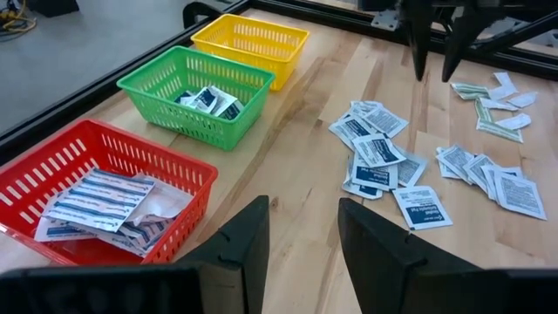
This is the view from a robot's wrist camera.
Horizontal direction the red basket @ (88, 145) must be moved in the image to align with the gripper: right.
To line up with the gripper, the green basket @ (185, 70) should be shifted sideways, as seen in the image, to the right.
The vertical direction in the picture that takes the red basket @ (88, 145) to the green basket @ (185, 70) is up.
